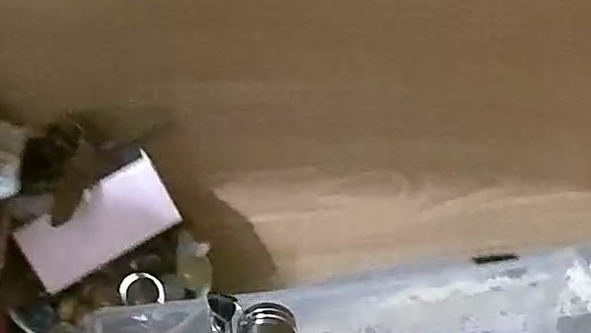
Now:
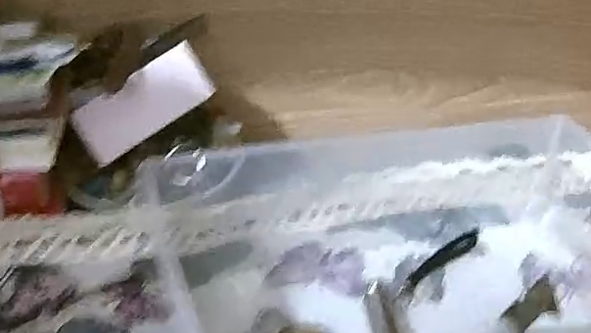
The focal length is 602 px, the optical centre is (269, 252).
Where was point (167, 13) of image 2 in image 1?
[139, 101]
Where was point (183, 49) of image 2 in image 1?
[147, 166]
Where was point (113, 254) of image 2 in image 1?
out of view
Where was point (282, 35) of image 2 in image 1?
[266, 130]
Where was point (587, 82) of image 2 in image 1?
out of view
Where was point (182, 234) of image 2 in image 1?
out of view
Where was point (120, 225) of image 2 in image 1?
out of view
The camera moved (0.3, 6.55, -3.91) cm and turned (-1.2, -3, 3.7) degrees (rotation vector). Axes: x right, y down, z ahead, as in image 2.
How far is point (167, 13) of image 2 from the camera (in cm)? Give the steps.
In image 1: (139, 101)
Lens distortion: too large to triangulate
Estimated depth ≈ 35.0 cm
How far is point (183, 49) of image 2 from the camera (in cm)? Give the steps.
In image 1: (147, 166)
Lens distortion: too large to triangulate
Estimated depth ≈ 30.3 cm
